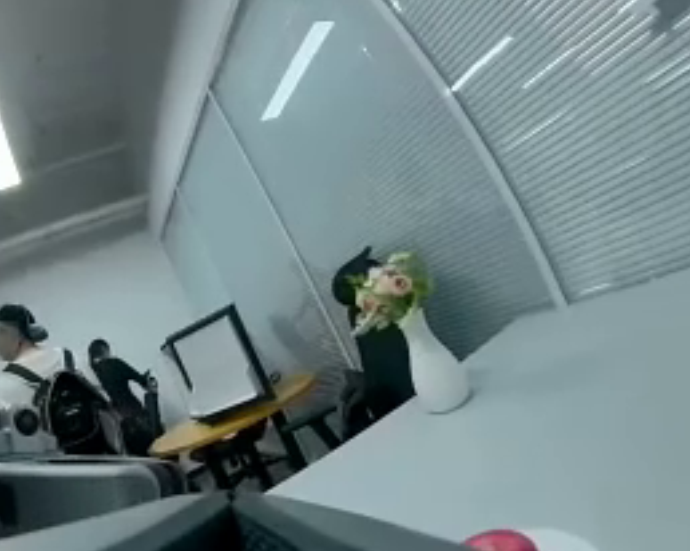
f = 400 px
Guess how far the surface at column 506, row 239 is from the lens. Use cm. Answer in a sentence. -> In this image, the depth of the surface at column 506, row 239 is roughly 119.9 centimetres.
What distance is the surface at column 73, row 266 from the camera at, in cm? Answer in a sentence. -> In camera coordinates, the surface at column 73, row 266 has a depth of 358.9 centimetres.
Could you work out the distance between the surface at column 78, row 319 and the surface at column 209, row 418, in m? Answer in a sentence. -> The segment joining the surface at column 78, row 319 and the surface at column 209, row 418 has a length of 2.573 metres.
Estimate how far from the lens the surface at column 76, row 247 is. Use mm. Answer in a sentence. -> Measured from the camera, the surface at column 76, row 247 is 3666 millimetres away.
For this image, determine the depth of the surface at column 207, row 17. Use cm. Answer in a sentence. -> The estimated depth of the surface at column 207, row 17 from the camera is 183.9 centimetres.
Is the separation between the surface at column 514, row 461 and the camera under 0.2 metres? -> No
